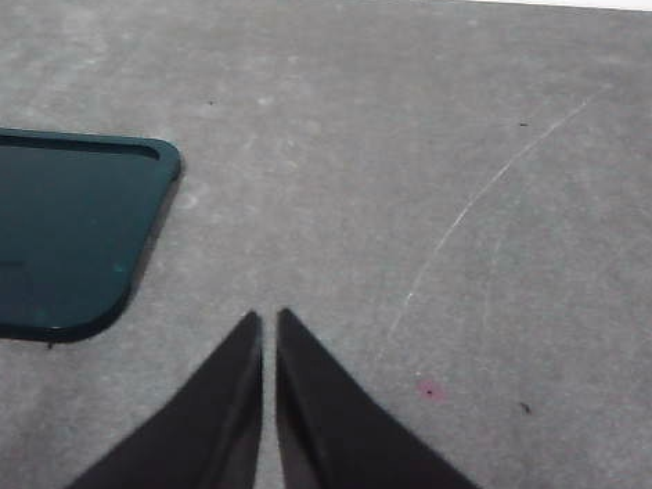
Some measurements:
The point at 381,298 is 0 inches above the table.
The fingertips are 5 inches off the table.
